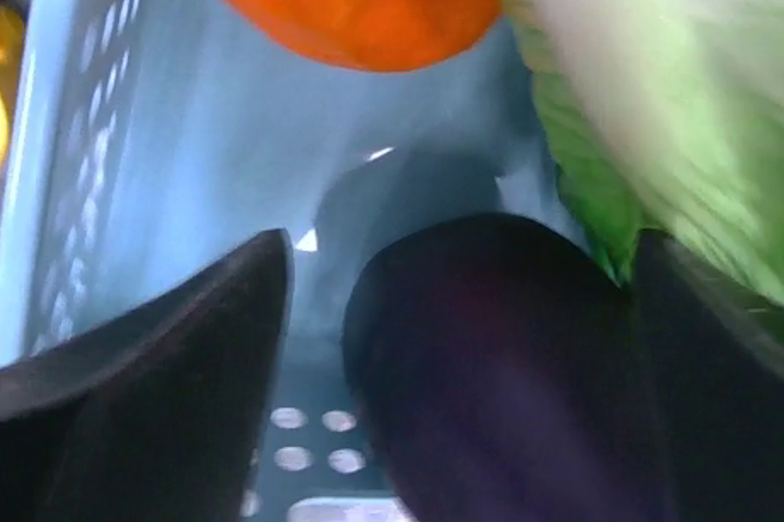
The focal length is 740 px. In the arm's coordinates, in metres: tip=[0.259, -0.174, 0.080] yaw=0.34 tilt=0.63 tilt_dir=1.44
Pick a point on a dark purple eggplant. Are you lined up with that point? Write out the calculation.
Dark purple eggplant: pixel (491, 359)
Where the gripper would land if lowered vertically: (384, 145)
Error right in the picture ~ 0.005 m
Error up in the picture ~ -0.023 m
Picture right, in the arm's axes = (cos(yaw), sin(yaw)) = (cos(0.34), sin(0.34)) = (0.943, 0.333)
Picture up, in the arm's axes = (-sin(yaw), cos(yaw)) = (-0.333, 0.943)
Move = error right * picture right + error up * picture up = 0.005 * (0.943, 0.333) + (-0.023) * (-0.333, 0.943) = (0.012, -0.020) m
New position = tip + move = (0.259, -0.174) + (0.012, -0.020) = (0.271, -0.194) m
Distance to move = sqrt(0.012**2 + (-0.020)**2) = 0.023 m
Lined up (within 0.02 m)? 0.023 >= 0.02, so no
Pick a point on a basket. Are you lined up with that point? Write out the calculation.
Basket: pixel (195, 139)
Where the gripper would land if lowered vertically: (384, 145)
Error right in the picture ~ -0.050 m
Error up in the picture ~ 0.007 m
Picture right, in the arm's axes = (cos(yaw), sin(yaw)) = (cos(0.34), sin(0.34)) = (0.943, 0.333)
Picture up, in the arm's axes = (-sin(yaw), cos(yaw)) = (-0.333, 0.943)
Move = error right * picture right + error up * picture up = -0.050 * (0.943, 0.333) + 0.007 * (-0.333, 0.943) = (-0.049, -0.010) m
New position = tip + move = (0.259, -0.174) + (-0.049, -0.010) = (0.210, -0.184) m
Distance to move = sqrt((-0.049)**2 + (-0.010)**2) = 0.050 m
Lined up (within 0.02 m)? 0.050 >= 0.02, so no
